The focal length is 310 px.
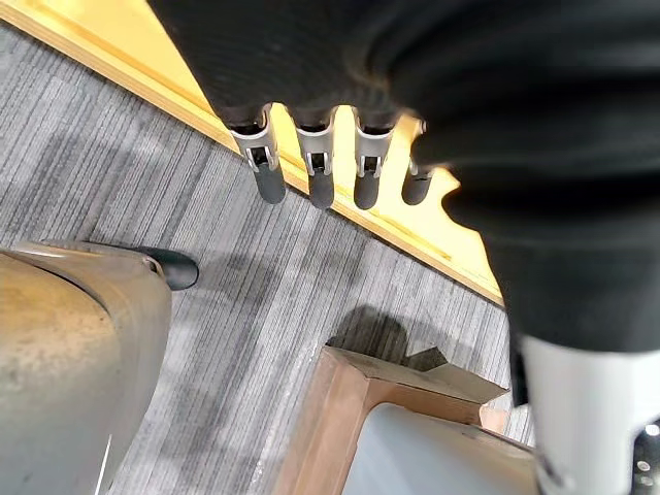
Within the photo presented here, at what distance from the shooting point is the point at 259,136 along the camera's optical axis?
0.12 m

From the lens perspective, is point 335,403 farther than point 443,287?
No

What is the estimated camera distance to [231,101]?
85 mm

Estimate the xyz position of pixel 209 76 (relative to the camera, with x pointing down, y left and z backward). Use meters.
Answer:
(-0.043, 0.031, -0.076)

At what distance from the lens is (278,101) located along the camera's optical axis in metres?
0.08

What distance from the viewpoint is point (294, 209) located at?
0.59m

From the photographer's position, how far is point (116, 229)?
1.541 feet

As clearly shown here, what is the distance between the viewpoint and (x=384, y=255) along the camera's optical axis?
0.68 metres

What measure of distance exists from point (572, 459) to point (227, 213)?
54.5 cm

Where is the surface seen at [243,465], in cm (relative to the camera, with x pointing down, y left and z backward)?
(38.3, 17.2, -56.0)

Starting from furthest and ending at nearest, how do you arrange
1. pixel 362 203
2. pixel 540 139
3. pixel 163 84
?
pixel 163 84
pixel 362 203
pixel 540 139

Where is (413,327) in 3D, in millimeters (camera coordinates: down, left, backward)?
(171, -175, -727)

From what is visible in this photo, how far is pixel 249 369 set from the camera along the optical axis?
55.9 centimetres

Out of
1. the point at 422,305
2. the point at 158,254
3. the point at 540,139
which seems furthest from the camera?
the point at 422,305

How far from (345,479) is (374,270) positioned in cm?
37.3

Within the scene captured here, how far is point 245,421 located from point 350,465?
20.6cm

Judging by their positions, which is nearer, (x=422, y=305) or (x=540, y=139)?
(x=540, y=139)

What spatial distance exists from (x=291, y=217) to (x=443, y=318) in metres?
0.46

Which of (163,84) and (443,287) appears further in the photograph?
(443,287)

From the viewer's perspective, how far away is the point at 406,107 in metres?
0.06

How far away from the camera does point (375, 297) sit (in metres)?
0.68

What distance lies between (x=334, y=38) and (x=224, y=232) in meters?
0.51
